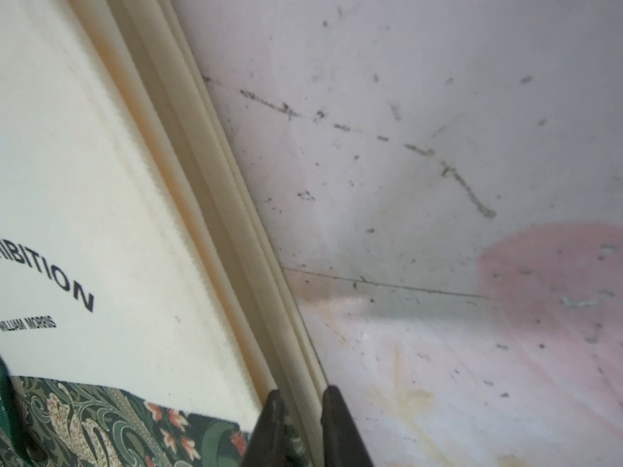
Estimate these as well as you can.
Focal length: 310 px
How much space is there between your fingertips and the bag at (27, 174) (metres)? The gap is 0.117 metres.
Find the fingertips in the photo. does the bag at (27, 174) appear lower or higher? The bag at (27, 174) is higher in the photo.
